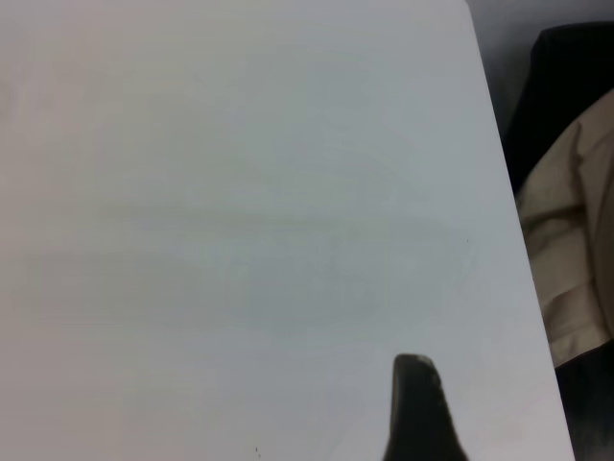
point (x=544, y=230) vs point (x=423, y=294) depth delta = 28.8 cm
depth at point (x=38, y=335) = 43.2 cm
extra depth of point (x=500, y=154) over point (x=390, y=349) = 11.6 cm
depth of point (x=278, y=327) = 45.6 cm
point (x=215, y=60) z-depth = 59.3 cm
